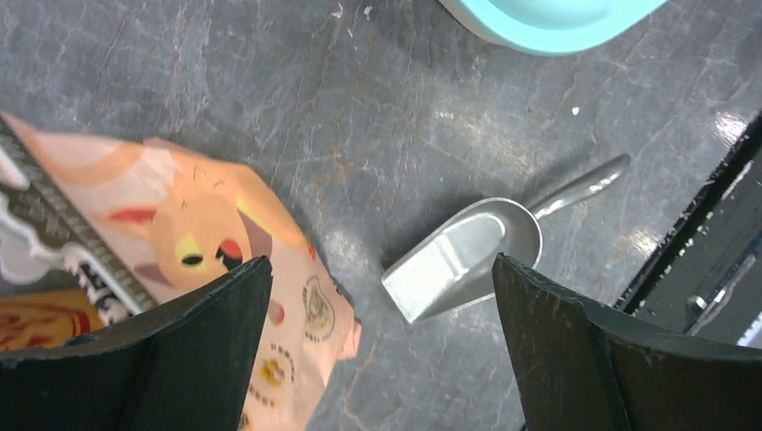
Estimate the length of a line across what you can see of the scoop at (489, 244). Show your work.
True size ≈ 21.5 cm
Edge pixels: (399, 308), (607, 161)
Size in the image = √((607 - 399)² + (308 - 161)²) = 255 px
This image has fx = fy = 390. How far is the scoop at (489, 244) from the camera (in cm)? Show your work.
Distance = focal length · true size / size in the image = 390 · 21.5 / 255 = 32.9 cm
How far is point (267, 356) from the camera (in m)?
0.238
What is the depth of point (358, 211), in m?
0.353
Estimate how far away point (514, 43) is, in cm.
24.8
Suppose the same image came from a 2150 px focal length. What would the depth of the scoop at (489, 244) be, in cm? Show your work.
Distance = focal length · true size / size in the image = 2150 · 21.5 / 255 = 181.3 cm
